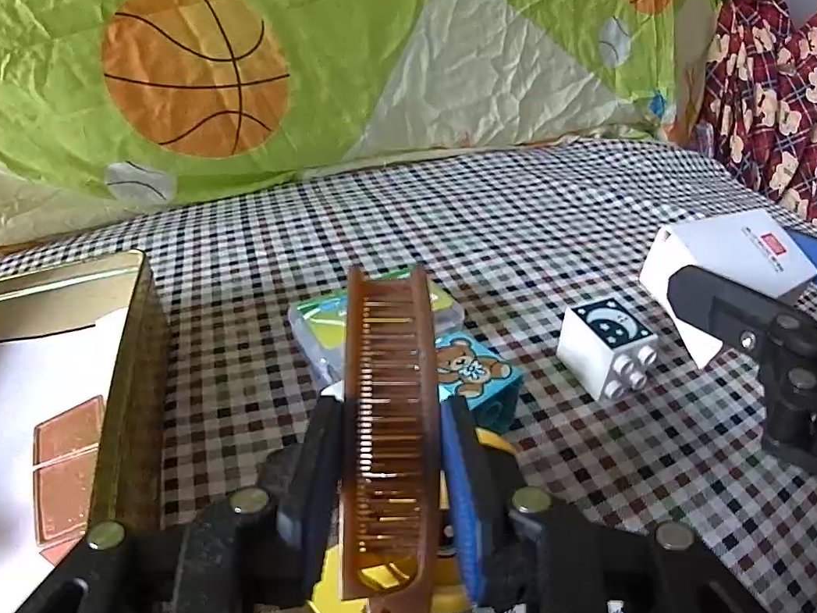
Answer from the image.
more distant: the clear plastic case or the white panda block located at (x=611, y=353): The clear plastic case
